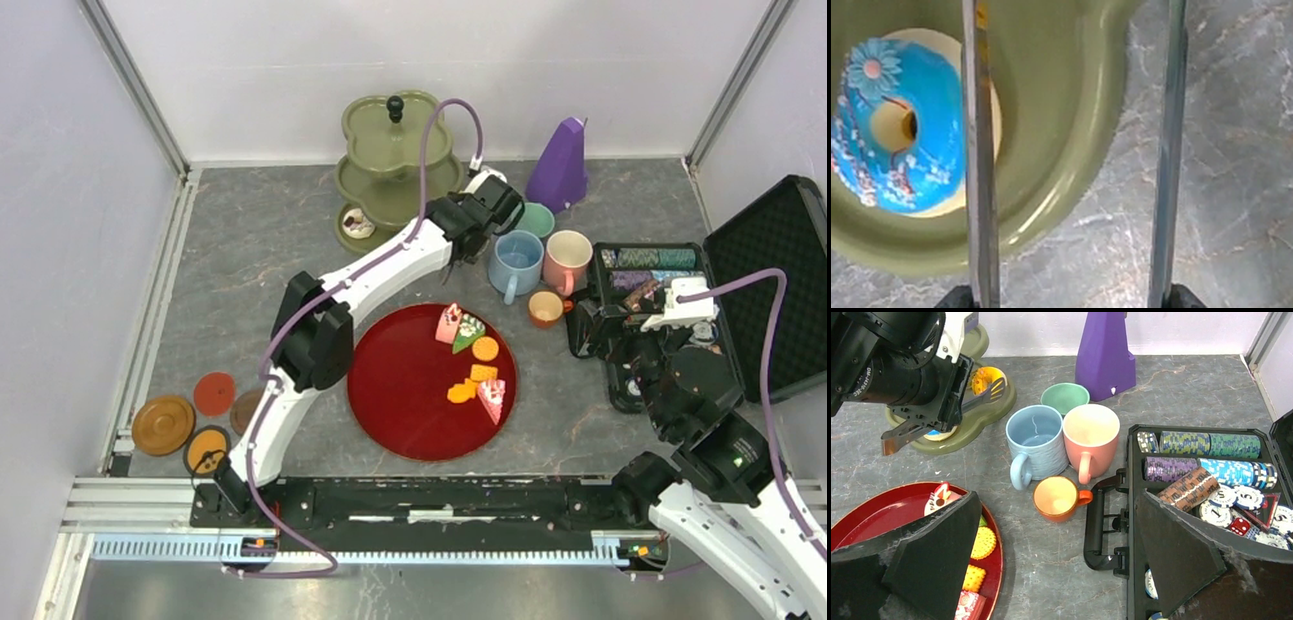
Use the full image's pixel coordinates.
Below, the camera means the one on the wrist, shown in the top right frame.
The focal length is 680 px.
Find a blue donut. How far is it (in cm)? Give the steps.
Pixel: (894, 125)
Edge pixels: (886, 208), (918, 45)
Apparent size = √((918 − 886)² + (208 − 45)²) = 166 px
Real size ≈ 5.9 cm
Depth = focal length × real size / apparent size = 680 × 5.9 / 166 = 24.2 cm
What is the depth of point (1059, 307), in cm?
26.8
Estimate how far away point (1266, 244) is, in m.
0.239
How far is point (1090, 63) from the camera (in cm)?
23.5
